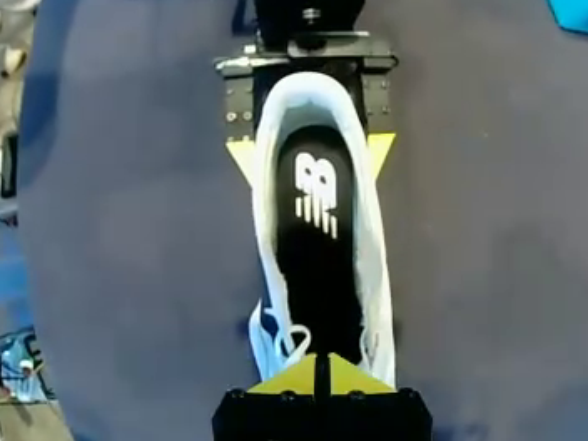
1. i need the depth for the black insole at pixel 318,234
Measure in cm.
Roughly 24.9cm
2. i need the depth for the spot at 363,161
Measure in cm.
Roughly 20.5cm
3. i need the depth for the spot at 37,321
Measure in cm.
Roughly 30.9cm
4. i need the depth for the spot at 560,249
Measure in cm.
Roughly 26.9cm
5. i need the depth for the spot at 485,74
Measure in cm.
Roughly 27.9cm
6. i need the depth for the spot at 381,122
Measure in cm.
Roughly 24.4cm
